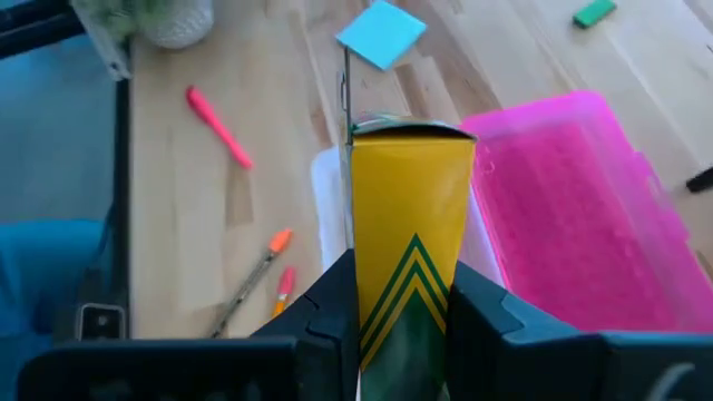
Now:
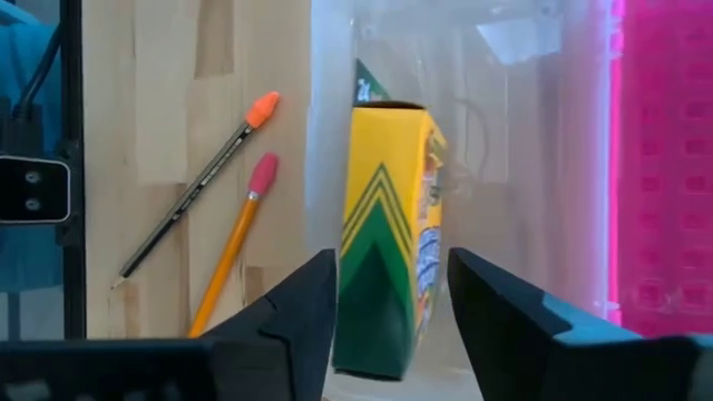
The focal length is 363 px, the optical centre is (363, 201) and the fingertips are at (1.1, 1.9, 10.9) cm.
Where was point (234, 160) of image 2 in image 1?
[262, 278]
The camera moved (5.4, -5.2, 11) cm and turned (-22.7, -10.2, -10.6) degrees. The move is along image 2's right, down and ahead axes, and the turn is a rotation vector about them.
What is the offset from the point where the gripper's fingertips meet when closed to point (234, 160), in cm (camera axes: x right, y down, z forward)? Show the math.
Match in image 1: (262, 278)
Lens distortion: small
Corrected for the turn = (262, 278) rotated by (22.7, 10.2, 10.6) degrees = (330, 119)
Disparity in x = 330 - 234 = 96 px
Pixels from centre = 330 - 363 = -33 px
Depth = (focal length × move right - pixels from centre × move ahead) / disparity = (363 × 5.4 - (-33) × 11) / 96 = (1960.2 - (-363)) / 96 = 2323.2 / 96 = 24.2 cm
Right of the camera = (x - centre x) × depth / focal length = (234 - 363) × 24.2 / 363 = -8.6 cm
Down from the camera = (y - centre y) × depth / focal length = (160 - 201) × 24.2 / 363 = -2.7 cm
Offset = (right, down, depth) - fingertips = (-8.6, -2.7, 24.2) - (1.1, 1.9, 10.9) = (-9.7, -4.6, 13.3) cm
If I closed now, would that point be between the fingertips? no
